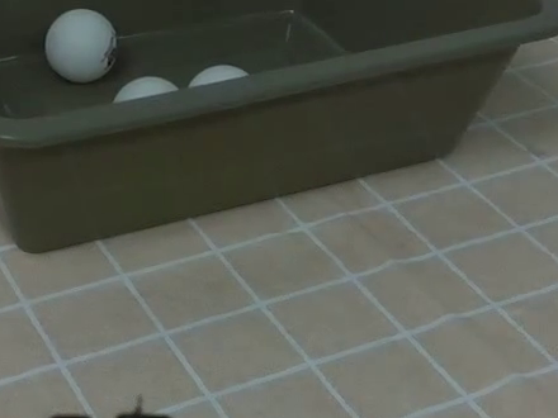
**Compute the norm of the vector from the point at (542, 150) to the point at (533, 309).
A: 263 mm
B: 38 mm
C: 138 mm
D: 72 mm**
C

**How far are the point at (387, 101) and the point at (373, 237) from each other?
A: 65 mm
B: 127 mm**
A

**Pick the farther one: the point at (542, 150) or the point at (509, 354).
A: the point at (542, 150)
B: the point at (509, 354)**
A

